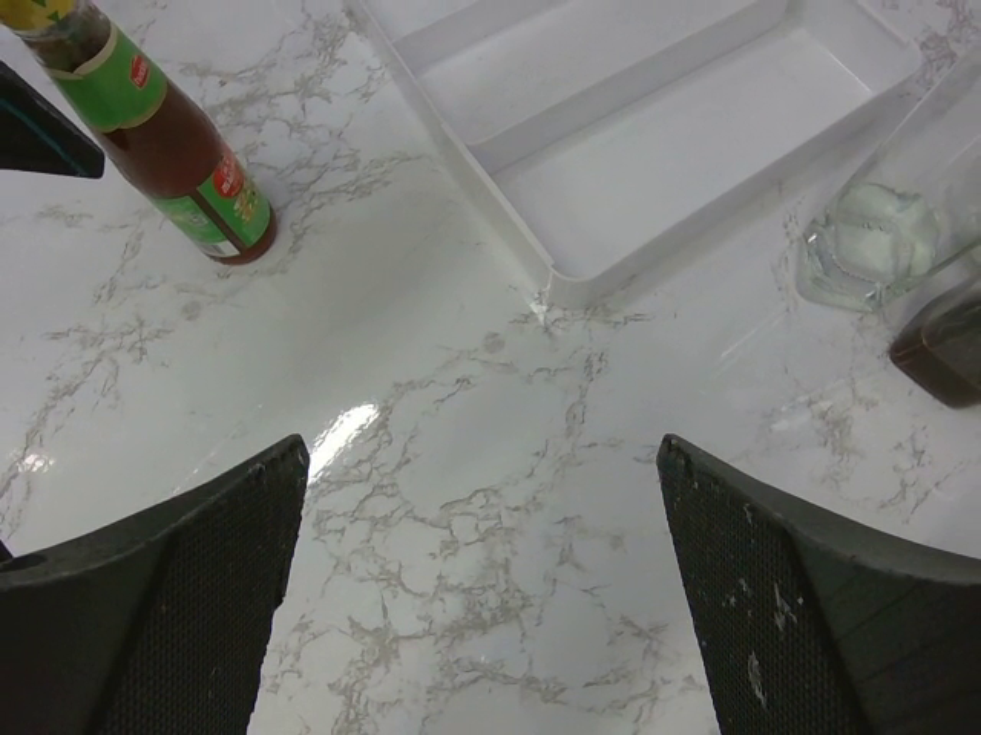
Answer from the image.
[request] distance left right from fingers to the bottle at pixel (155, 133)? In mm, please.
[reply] 152 left
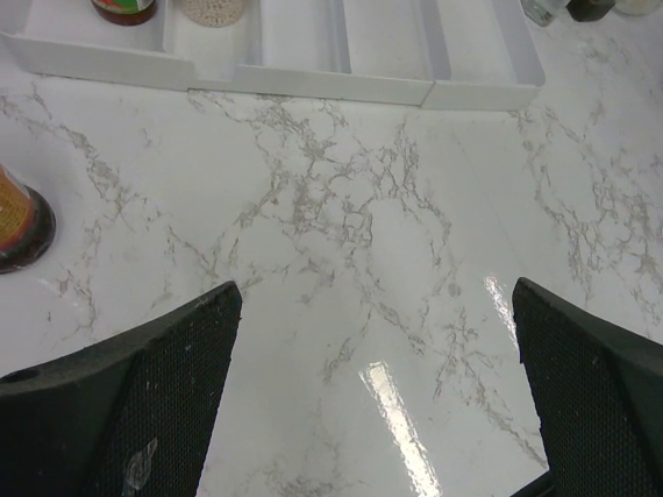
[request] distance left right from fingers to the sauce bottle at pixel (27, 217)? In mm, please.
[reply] 224 left
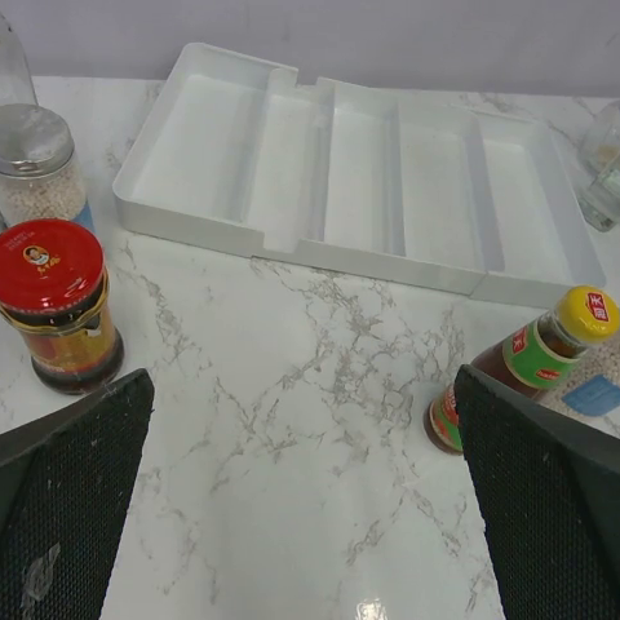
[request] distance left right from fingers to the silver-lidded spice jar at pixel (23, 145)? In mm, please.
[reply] 174 left
